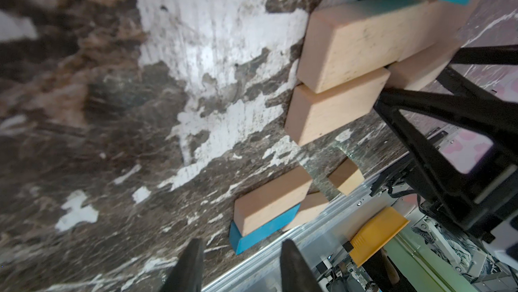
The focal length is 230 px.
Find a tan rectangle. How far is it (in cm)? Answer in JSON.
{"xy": [319, 113], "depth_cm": 11.3}
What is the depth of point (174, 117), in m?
0.09
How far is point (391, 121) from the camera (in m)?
0.14
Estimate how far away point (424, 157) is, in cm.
12.5
